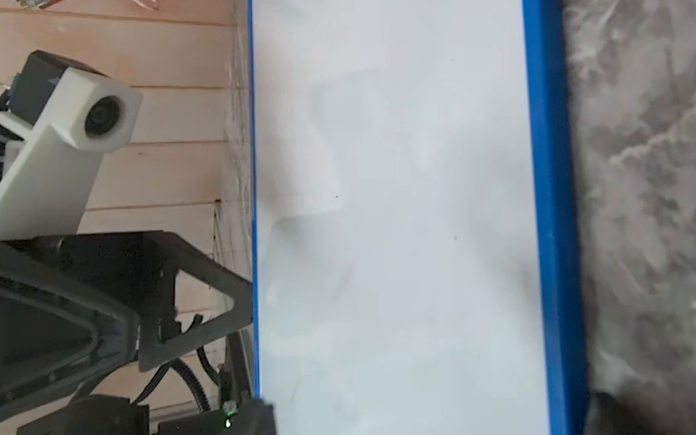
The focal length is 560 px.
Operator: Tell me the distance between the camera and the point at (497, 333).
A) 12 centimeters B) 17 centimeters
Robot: A
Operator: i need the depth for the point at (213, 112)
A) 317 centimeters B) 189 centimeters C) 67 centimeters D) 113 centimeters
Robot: C
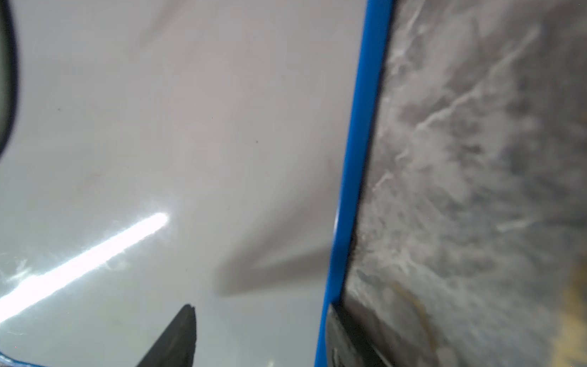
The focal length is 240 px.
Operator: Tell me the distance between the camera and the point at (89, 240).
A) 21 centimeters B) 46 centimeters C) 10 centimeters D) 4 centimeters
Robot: C
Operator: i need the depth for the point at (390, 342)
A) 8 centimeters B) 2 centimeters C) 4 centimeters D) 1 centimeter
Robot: A
